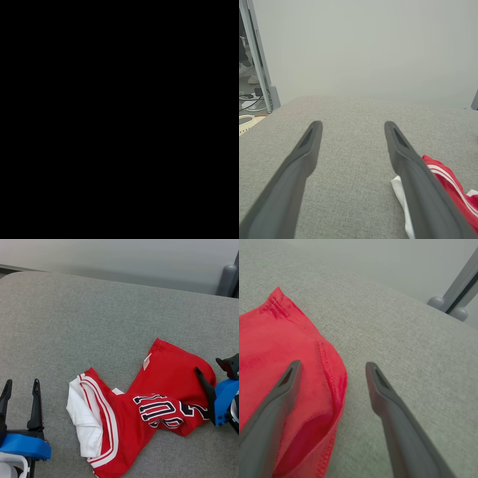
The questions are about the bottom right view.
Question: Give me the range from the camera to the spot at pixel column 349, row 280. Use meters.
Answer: Roughly 0.238m.

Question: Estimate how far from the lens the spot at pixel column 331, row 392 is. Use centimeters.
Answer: Its depth is about 11.7cm.

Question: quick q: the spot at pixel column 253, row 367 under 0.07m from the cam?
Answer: no

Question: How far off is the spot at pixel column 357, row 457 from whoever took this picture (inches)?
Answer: Close to 4.2in.

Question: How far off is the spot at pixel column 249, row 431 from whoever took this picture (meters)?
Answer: 0.055m or so.

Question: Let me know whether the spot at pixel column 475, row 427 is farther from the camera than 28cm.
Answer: no

